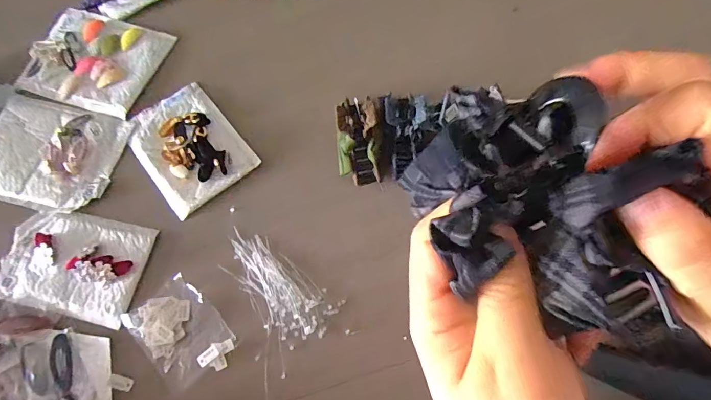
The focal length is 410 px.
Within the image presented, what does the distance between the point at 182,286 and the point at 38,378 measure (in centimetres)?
17.7

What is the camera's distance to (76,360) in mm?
458

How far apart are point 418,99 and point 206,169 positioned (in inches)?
11.37

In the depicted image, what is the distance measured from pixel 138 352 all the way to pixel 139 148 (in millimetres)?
277

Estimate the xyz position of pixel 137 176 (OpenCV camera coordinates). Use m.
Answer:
(-0.297, -0.031, 0.566)

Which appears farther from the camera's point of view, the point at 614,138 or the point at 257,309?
the point at 257,309

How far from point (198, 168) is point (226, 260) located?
134 mm

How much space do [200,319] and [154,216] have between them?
152mm

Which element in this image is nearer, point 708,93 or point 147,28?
point 708,93

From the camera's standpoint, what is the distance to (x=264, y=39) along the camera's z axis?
2.078 ft

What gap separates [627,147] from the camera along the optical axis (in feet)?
0.441

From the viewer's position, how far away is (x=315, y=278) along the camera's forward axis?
48.7cm

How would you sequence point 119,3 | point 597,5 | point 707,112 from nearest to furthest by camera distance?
point 707,112
point 119,3
point 597,5

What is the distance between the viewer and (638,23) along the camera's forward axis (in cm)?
111.0

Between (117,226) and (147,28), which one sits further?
(147,28)

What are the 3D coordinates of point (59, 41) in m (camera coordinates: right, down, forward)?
(-0.459, -0.243, 0.658)

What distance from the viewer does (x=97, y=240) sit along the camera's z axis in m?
0.521

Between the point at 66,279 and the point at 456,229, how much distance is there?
543mm

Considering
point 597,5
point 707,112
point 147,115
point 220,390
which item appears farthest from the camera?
point 597,5

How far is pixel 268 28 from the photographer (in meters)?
0.640

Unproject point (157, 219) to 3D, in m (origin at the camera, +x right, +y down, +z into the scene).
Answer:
(-0.256, 0.026, 0.533)

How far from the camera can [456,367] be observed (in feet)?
0.473

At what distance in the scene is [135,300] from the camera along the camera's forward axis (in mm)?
492
